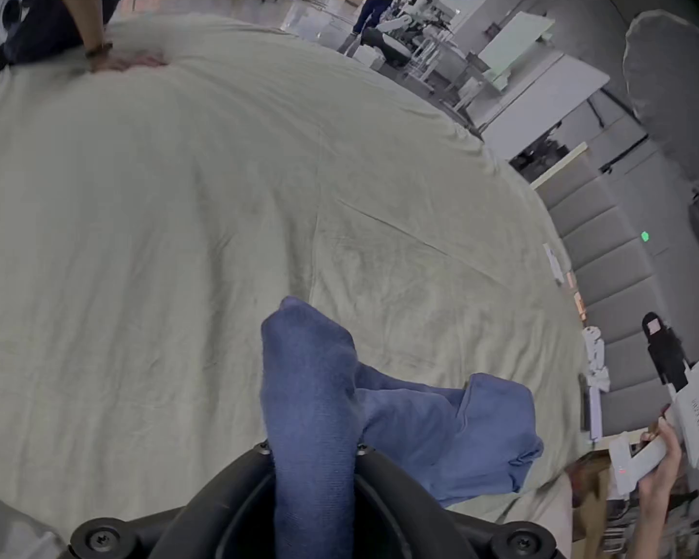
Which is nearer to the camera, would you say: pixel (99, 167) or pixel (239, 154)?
pixel (99, 167)
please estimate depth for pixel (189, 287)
roughly 19.7 cm
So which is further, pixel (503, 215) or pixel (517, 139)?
pixel (517, 139)
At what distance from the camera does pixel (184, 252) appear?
roughly 20.7 cm
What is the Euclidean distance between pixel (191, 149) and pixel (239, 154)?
roughly 5.7 cm
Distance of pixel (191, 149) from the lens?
roughly 26.0 cm
